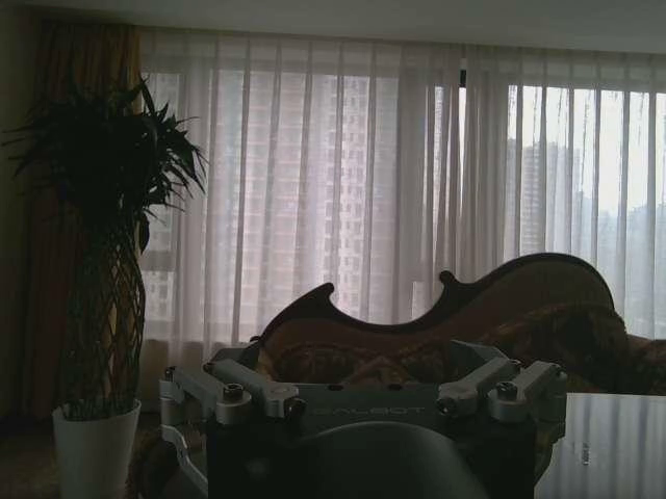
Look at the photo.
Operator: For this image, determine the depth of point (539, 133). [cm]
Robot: The distance between the lens and point (539, 133) is 251 cm.
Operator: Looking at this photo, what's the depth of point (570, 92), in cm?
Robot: Relative to the camera, point (570, 92) sits at a depth of 252 cm.
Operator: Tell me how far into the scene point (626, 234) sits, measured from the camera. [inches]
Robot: Point (626, 234) lies at roughly 98 in from the camera.
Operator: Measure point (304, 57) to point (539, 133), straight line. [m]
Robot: Straight-line distance, point (304, 57) to point (539, 133): 1.51 m.
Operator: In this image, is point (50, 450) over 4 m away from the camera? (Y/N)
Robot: N
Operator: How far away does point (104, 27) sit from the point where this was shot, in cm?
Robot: Along the camera's viewing axis, point (104, 27) is 229 cm out.
